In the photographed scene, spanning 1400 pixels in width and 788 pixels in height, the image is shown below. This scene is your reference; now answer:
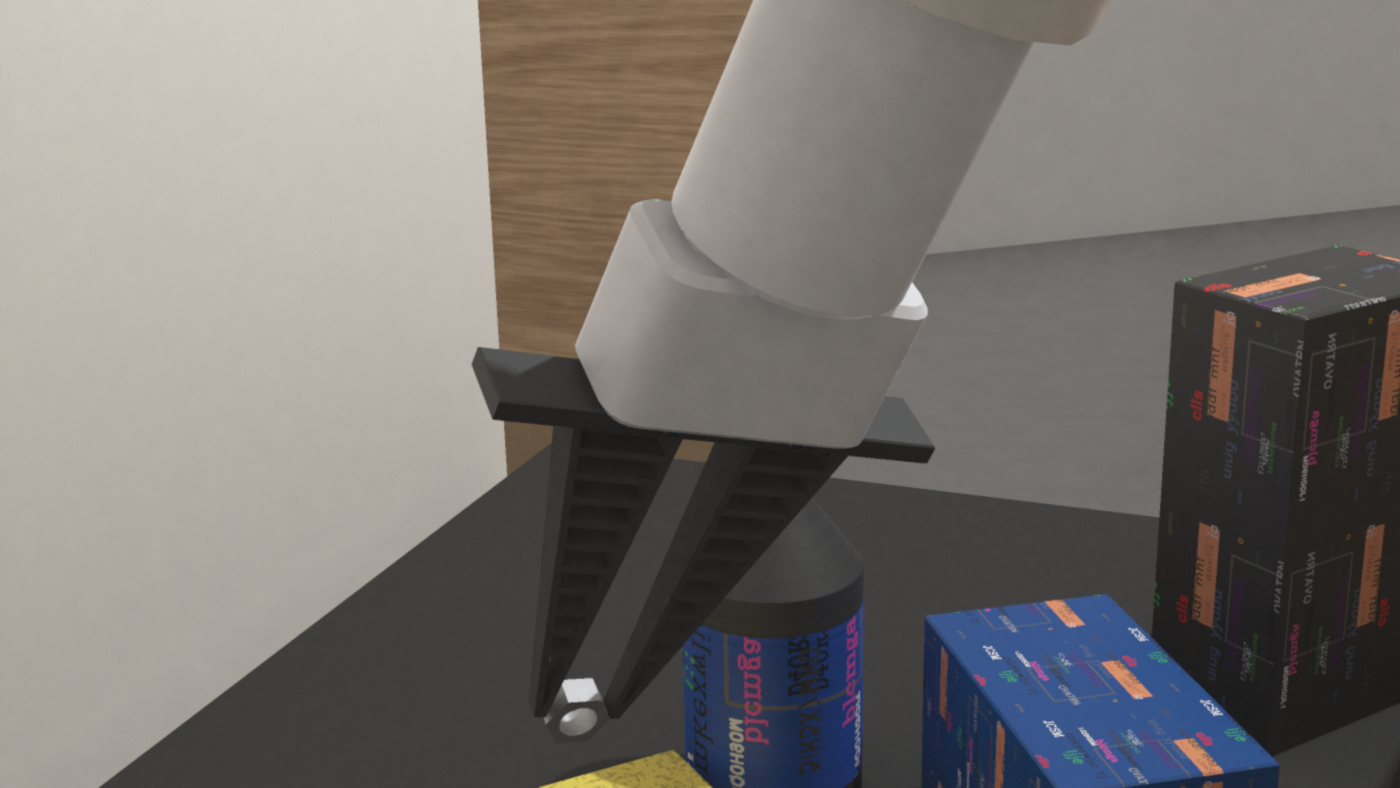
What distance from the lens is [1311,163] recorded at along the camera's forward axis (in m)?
3.997

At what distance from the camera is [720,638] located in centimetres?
62.8

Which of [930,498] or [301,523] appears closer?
[301,523]

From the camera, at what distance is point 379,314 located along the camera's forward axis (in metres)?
0.918

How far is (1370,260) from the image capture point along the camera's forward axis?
27.79 inches

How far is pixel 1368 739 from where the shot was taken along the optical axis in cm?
70.5

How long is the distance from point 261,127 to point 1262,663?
0.481 meters

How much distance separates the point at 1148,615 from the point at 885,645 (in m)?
0.123

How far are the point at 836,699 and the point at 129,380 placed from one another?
0.321 metres

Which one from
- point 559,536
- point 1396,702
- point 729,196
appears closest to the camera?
point 729,196

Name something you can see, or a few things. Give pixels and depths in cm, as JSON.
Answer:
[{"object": "nut", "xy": [584, 713], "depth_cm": 49.8}]

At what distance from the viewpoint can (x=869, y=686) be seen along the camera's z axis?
0.755m

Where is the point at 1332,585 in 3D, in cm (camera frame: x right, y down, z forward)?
(24.0, 7.3, 68.6)

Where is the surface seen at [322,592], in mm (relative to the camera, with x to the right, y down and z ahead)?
(-186, 98, 894)

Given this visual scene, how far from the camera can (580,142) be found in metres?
3.008

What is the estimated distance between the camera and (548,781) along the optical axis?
0.689m

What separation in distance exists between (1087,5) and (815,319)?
3.69 inches

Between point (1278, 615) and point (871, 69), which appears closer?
point (871, 69)
